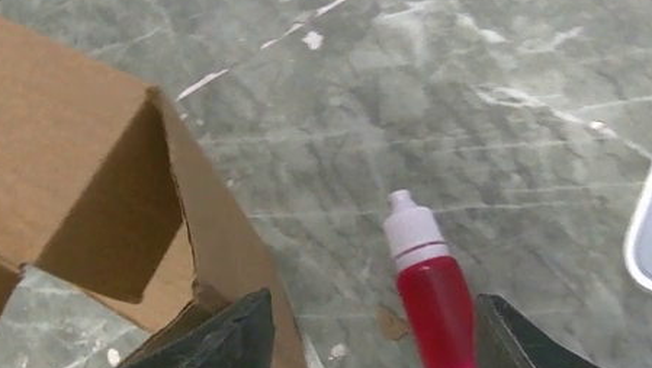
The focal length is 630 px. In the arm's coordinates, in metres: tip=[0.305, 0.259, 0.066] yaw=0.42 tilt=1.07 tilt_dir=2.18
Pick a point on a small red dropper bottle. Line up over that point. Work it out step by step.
Small red dropper bottle: at (430, 284)
Going straight down, the gripper lands at: (422, 316)
Offset right in the image ≈ 0.003 m
Offset up in the image ≈ 0.010 m
Image right, in the arm's axes = (cos(yaw), sin(yaw)) = (cos(0.42), sin(0.42)) = (0.913, 0.408)
Image up, in the arm's axes = (-sin(yaw), cos(yaw)) = (-0.408, 0.913)
Move = offset right × image right + offset up × image up = 0.003 × (0.913, 0.408) + 0.010 × (-0.408, 0.913) = (-0.001, 0.010) m
Target = tip + move = (0.305, 0.259) + (-0.001, 0.010) = (0.304, 0.269) m
Length of the move = √((-0.001)² + 0.010²) = 0.010 m
Lined up already (within 0.02 m)? 0.010 < 0.02, so yes
